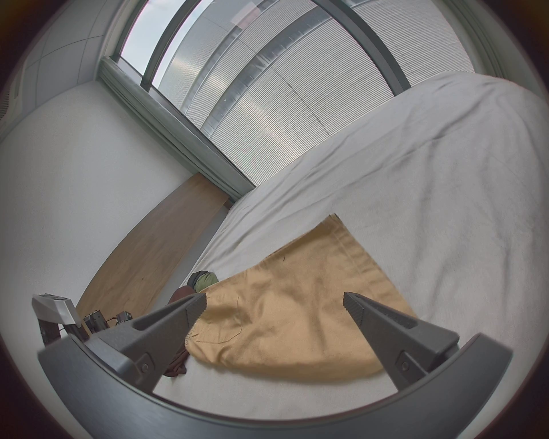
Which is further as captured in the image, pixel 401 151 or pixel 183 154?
pixel 183 154

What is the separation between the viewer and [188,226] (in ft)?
3.359

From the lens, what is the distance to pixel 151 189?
94.7 cm

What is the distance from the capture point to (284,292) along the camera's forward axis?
24.9 cm

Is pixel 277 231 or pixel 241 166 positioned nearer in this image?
pixel 277 231

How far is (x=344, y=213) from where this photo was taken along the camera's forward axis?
28.7 centimetres

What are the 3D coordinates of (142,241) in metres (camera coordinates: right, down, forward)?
(-0.847, 0.140, 0.758)

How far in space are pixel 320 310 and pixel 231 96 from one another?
1300 mm

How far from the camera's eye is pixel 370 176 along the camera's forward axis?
11.79 inches

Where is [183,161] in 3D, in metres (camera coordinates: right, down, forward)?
(-0.842, -0.538, 1.194)

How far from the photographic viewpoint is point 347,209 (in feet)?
0.947

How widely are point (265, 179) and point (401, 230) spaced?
1180mm

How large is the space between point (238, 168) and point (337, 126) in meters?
0.864

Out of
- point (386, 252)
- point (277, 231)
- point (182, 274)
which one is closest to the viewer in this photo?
point (386, 252)

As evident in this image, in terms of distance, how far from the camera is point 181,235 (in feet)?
3.151

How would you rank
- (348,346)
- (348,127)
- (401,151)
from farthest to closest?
(348,127) > (401,151) > (348,346)

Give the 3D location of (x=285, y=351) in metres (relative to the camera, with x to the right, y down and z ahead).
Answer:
(0.015, 0.168, 0.149)

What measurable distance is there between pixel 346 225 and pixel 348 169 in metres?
0.220

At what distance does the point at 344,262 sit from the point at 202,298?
7.72 inches

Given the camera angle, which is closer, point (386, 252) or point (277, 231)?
point (386, 252)

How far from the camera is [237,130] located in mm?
1033

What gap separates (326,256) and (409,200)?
17.0cm

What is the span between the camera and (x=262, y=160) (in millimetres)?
1156
